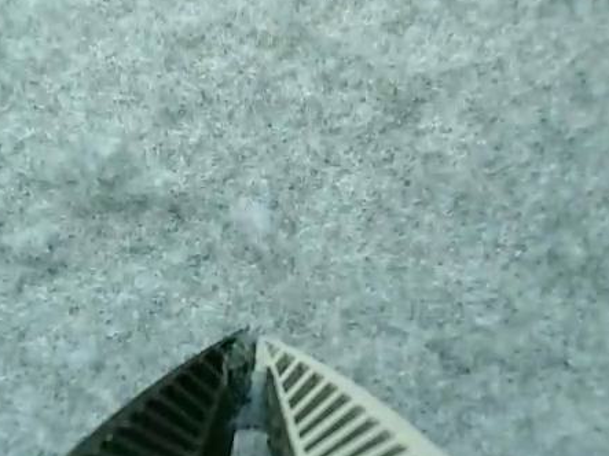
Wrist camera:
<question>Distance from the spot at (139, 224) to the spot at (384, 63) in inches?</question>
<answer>2.6</answer>
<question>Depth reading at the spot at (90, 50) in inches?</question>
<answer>5.7</answer>
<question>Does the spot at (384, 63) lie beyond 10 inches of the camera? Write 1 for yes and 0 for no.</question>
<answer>0</answer>
